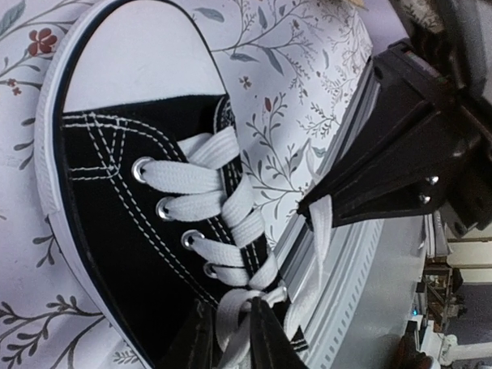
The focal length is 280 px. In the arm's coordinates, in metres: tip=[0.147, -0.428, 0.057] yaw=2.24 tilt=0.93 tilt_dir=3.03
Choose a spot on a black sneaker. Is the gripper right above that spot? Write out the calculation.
Black sneaker: pixel (147, 192)
Spot straight below the gripper: (231, 310)
Gap right in the picture ≈ -0.025 m
Gap up in the picture ≈ 0.044 m
Picture right, in the arm's axes = (cos(yaw), sin(yaw)) = (cos(2.24), sin(2.24)) = (-0.620, 0.784)
Picture up, in the arm's axes = (-sin(yaw), cos(yaw)) = (-0.784, -0.620)
Move = gap right × picture right + gap up × picture up = -0.025 × (-0.620, 0.784) + 0.044 × (-0.784, -0.620) = (-0.019, -0.047) m
New position = tip + move = (0.147, -0.428) + (-0.019, -0.047) = (0.128, -0.475) m
Length of the move = √((-0.019)² + (-0.047)²) = 0.051 m
Lined up (within 0.02 m)? 0.051 ≥ 0.02, so no
